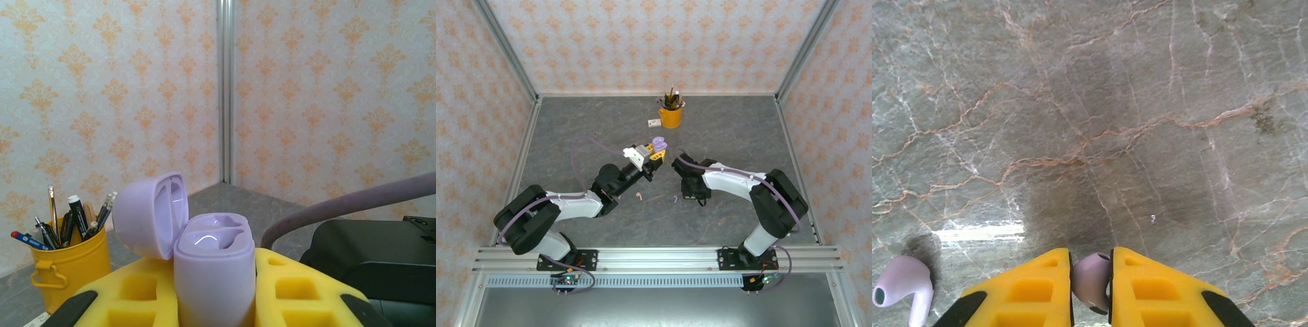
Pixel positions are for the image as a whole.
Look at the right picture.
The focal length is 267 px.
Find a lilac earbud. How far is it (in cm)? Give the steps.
Pixel: (1091, 282)
Endpoints: (1089, 307), (1092, 254)
Size in the image = sqrt((1092 - 1089)^2 + (307 - 254)^2) = 53 px
Real size: about 1.8 cm
Distance = focal length * real size / size in the image = 267 * 1.8 / 53 = 9.1 cm
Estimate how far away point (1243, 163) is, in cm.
9.4
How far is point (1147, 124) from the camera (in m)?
0.09
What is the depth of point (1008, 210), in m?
0.10
